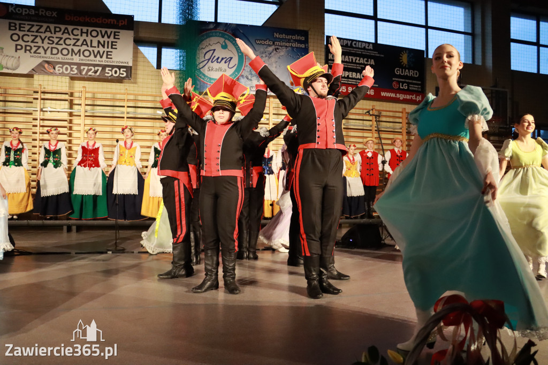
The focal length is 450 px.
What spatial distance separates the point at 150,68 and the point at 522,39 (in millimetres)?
10122

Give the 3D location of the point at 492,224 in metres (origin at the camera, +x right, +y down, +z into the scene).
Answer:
(0.88, 0.17, 1.81)

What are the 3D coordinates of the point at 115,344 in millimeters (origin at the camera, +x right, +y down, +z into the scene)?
(-748, 763, 2129)

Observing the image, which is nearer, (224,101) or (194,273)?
(224,101)

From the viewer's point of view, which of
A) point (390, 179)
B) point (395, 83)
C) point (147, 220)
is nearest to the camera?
point (390, 179)

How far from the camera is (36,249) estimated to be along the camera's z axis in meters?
5.68

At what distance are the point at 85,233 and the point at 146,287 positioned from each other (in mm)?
5162

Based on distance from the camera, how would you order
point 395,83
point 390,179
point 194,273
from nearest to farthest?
point 390,179, point 194,273, point 395,83

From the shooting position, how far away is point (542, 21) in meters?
13.0

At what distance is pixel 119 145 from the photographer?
27.3ft

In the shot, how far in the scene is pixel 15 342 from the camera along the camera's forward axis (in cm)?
216

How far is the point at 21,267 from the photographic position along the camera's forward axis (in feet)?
14.1

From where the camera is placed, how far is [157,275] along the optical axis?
4.01 m

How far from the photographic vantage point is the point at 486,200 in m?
1.83

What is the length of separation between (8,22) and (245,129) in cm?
742

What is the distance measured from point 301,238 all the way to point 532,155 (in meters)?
2.38

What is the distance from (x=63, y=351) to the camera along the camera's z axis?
2.03 meters

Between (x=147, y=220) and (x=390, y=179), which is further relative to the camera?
(x=147, y=220)

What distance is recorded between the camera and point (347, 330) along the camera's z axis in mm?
2373

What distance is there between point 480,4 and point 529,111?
3.12 meters

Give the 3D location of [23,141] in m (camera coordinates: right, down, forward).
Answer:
(-4.94, -0.82, 8.91)

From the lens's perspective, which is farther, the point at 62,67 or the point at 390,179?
the point at 62,67

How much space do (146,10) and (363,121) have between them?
5.51m
